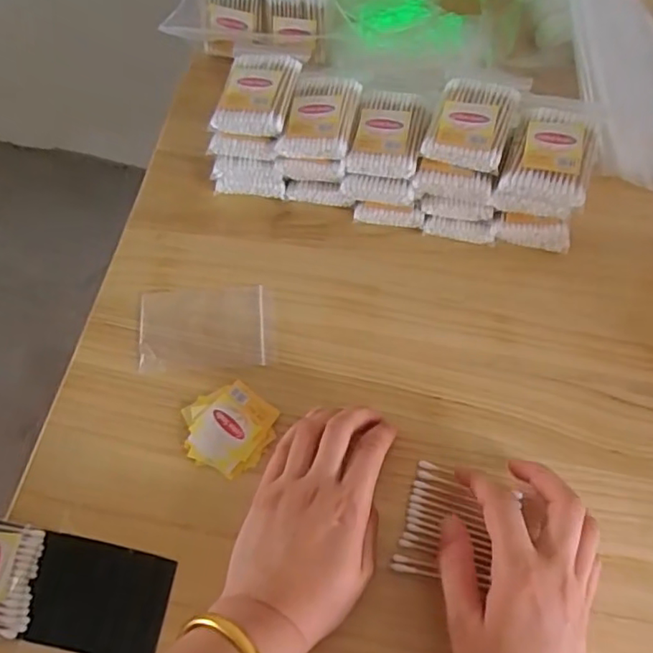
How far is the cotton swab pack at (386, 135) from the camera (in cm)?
44.3
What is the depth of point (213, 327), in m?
0.44
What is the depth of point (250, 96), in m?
0.44
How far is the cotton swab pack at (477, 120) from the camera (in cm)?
42.6
